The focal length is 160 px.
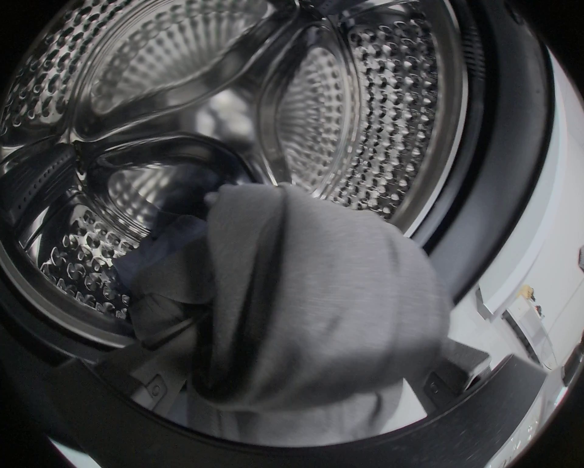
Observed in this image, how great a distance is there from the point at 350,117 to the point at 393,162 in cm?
13.4

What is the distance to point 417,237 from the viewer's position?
11.9 centimetres

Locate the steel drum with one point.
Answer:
(341, 122)

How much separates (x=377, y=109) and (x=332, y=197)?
198mm

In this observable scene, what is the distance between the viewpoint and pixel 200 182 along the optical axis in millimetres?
238

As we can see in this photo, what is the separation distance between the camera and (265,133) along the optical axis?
0.21 m

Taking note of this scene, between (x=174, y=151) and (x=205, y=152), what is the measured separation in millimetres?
47

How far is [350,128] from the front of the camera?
10.82 inches

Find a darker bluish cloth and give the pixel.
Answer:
(165, 262)

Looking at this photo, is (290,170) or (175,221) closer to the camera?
(175,221)

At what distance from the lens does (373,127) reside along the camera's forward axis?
236 millimetres

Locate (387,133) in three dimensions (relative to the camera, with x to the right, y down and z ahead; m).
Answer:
(0.164, -0.171, 0.215)

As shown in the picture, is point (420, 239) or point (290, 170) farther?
point (290, 170)

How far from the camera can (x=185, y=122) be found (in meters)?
0.15

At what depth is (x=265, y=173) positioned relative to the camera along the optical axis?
251 mm

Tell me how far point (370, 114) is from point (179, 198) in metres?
0.38

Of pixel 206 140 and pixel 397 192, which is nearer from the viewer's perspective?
pixel 206 140

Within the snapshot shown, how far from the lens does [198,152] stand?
194mm

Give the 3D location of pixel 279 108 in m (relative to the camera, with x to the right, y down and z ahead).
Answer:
(-0.019, -0.184, 0.195)
